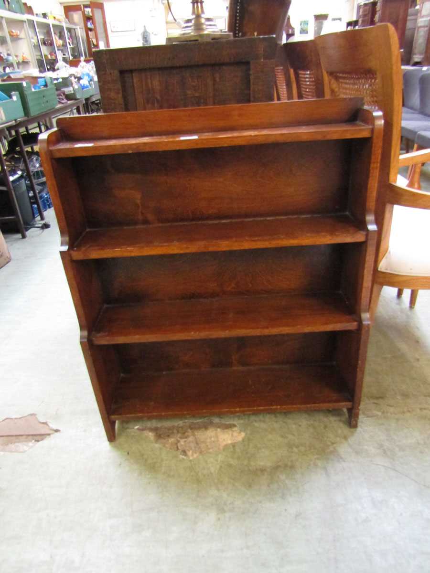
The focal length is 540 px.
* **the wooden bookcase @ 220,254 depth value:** 5.7 ft
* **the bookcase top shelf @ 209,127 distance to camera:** 4.8 ft
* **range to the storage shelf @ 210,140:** 4.6 ft
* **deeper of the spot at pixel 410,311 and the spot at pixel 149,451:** The spot at pixel 410,311
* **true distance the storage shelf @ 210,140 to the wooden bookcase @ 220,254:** 1.5 ft
